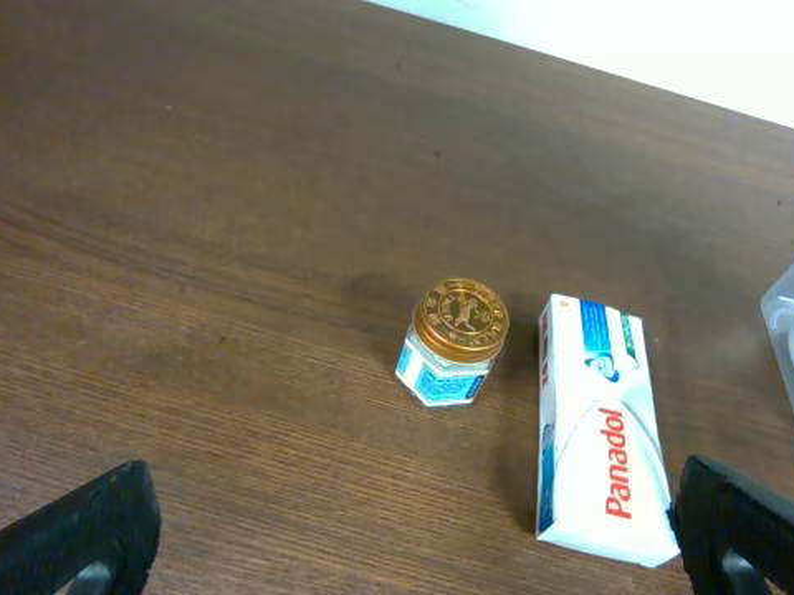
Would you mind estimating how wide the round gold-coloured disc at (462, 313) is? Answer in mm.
38 millimeters.
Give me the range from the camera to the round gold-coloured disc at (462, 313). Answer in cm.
22.5 centimeters.
